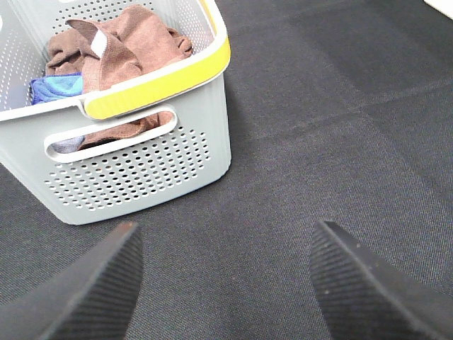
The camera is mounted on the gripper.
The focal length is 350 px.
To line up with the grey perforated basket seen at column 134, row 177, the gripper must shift left.
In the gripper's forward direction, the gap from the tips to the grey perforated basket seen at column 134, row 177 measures 0.247 m.
